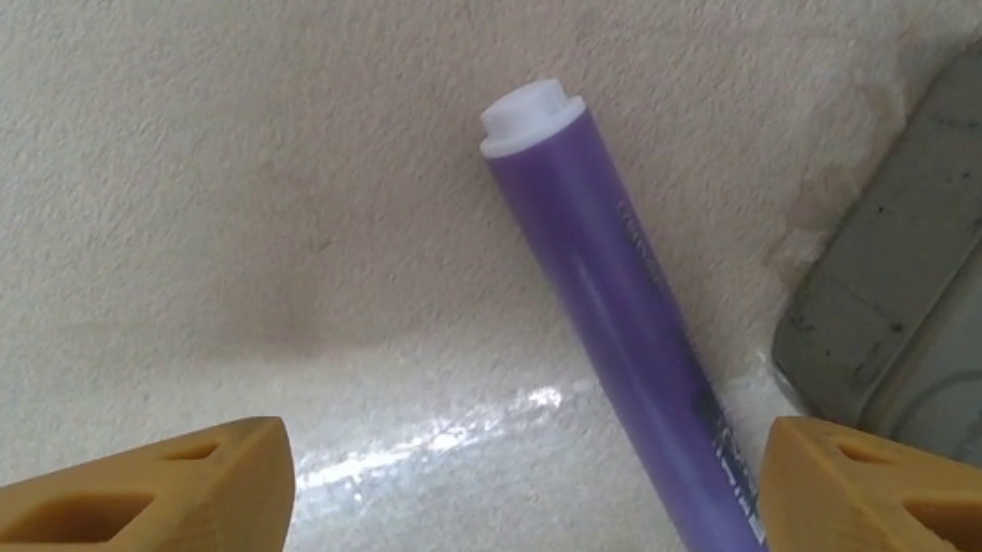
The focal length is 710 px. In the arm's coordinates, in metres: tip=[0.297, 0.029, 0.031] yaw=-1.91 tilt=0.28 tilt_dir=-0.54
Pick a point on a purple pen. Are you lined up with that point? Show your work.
Purple pen: at (619, 290)
Spot straight below the gripper: (531, 394)
Gap right in the picture ≈ 0.012 m
Gap up in the picture ≈ 0.021 m
Picture right, in the arm's axes = (cos(yaw), sin(yaw)) = (cos(-1.91), sin(-1.91)) = (-0.333, -0.943)
Picture up, in the arm's axes = (-sin(yaw), cos(yaw)) = (0.943, -0.333)
Move = gap right × picture right + gap up × picture up = 0.012 × (-0.333, -0.943) + 0.021 × (0.943, -0.333) = (0.016, -0.018) m
Target = tip + move = (0.297, 0.029) + (0.016, -0.018) = (0.313, 0.011) m
Distance to move = √(0.016² + (-0.018)²) = 0.024 m
Lined up (within 0.02 m)? 0.024 ≥ 0.02, so no
